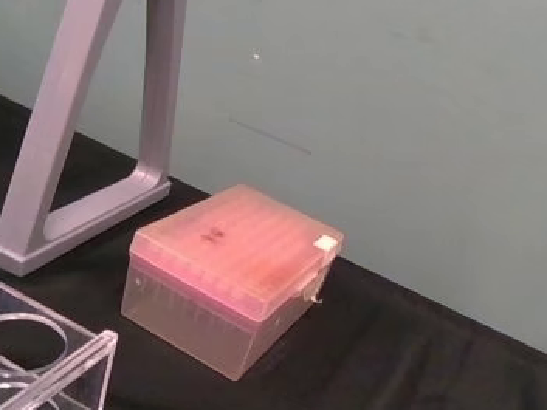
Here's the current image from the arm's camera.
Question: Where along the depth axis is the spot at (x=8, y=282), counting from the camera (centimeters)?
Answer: 34.7

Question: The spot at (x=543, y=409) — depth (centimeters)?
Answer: 37.9

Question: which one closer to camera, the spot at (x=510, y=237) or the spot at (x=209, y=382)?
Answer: spot at (x=209, y=382)

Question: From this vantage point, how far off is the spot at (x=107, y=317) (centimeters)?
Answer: 34.5

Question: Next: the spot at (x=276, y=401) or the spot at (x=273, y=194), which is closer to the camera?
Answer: spot at (x=276, y=401)

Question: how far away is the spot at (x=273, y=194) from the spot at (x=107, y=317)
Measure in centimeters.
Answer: 48.5

